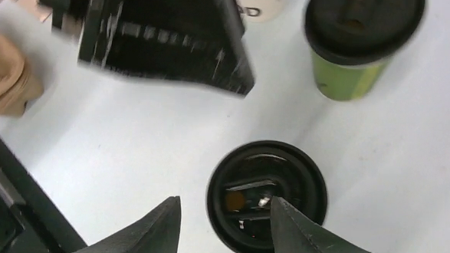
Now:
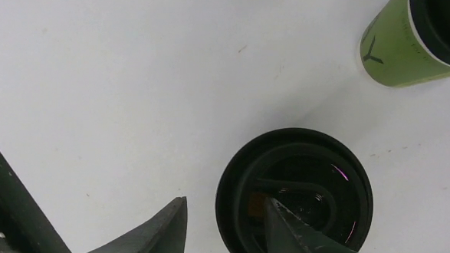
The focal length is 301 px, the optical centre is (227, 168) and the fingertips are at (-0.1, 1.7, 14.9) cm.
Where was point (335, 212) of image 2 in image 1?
[288, 191]
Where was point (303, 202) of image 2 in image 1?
[265, 189]
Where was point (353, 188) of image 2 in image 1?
[295, 169]
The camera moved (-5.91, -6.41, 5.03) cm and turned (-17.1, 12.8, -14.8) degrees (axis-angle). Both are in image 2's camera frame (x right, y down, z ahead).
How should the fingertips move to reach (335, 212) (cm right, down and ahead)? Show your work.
In image 1: (288, 191)
Lens distortion: small
Corrected for the turn = (288, 191) rotated by (17.1, -12.8, 14.8) degrees = (224, 107)
Disparity in x = 224 - 335 = -111 px
Pixels from centre = 224 - 227 = -3 px
Depth = (focal length * move right - pixels from centre * move ahead) / disparity = (301 * (-5.91) - (-3) * 5.03) / (-111) = (-1778.91 - (-15.09)) / (-111) = -1763.82 / (-111) = 15.9 cm
Right of the camera = (x - centre x) * depth / focal length = (335 - 227) * 15.9 / 301 = 5.7 cm
Down from the camera = (y - centre y) * depth / focal length = (212 - 168) * 15.9 / 301 = 2.3 cm
From the fingertips = (right, down, depth) - fingertips = (5.7, 2.3, 15.9) - (-0.1, 1.7, 14.9) = (5.8, 0.6, 1.0) cm
Would the fingertips close on that exact spot? no
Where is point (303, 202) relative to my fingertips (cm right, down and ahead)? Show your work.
In image 1: (265, 189)
Lens distortion: small
Corrected for the turn = (265, 189) rotated by (17.1, -12.8, 14.8) degrees = (203, 99)
Disparity in y = 99 - 202 = -103 px
Pixels from centre = 99 - 168 = -69 px
Depth = (focal length * move down - pixels from centre * move ahead) / disparity = (301 * (-6.41) - (-69) * 5.03) / (-103) = (-1929.41 - (-347.07)) / (-103) = -1582.34 / (-103) = 15.4 cm
Right of the camera = (x - centre x) * depth / focal length = (303 - 227) * 15.4 / 301 = 3.9 cm
Down from the camera = (y - centre y) * depth / focal length = (202 - 168) * 15.4 / 301 = 1.7 cm
From the fingertips = (right, down, depth) - fingertips = (3.9, 1.7, 15.4) - (-0.1, 1.7, 14.9) = (4.0, 0.0, 0.5) cm
Would the fingertips close on that exact spot? maybe
